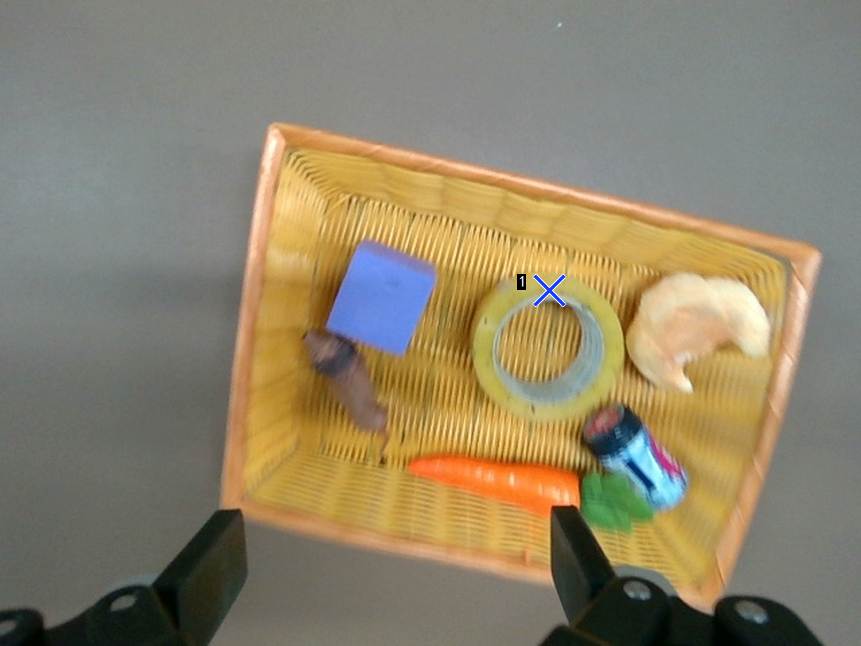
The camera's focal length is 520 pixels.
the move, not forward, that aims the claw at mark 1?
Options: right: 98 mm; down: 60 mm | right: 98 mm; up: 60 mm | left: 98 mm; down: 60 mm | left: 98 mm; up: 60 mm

right: 98 mm; up: 60 mm

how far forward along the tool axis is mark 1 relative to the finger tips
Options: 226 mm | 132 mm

226 mm

